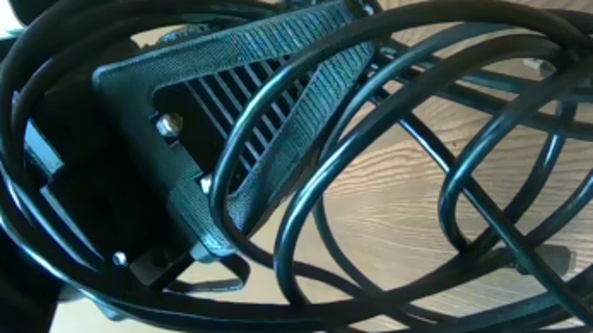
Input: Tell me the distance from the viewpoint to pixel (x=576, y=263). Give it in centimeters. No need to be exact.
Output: 31 centimeters
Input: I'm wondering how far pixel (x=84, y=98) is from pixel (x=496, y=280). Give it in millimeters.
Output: 324 millimeters
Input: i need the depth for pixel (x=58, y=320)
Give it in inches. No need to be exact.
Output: 34 inches
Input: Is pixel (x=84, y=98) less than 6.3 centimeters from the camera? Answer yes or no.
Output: no
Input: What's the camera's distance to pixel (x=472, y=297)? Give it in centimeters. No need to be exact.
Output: 43 centimeters
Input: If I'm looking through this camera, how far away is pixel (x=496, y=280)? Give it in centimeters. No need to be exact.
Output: 39 centimeters
